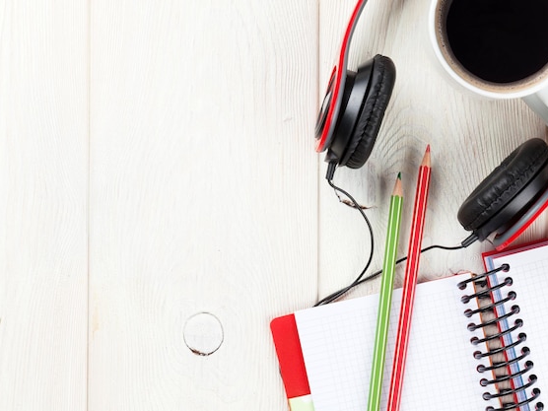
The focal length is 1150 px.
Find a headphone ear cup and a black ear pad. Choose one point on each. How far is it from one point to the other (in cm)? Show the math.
Headphone ear cup: pixel (371, 112), depth: about 69.5 cm
Black ear pad: pixel (362, 111), depth: about 69.6 cm
Difference in the image plane: about 0.5 cm
Depth difference = 69.6 - 69.5 = 0.1 cm
Total distance = sqrt(difference in the image plane^2 + depth difference^2) = sqrt(0.5^2 + 0.1^2) = 0.5 cm
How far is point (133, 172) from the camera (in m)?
0.756
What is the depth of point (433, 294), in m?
0.749
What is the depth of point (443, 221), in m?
0.753
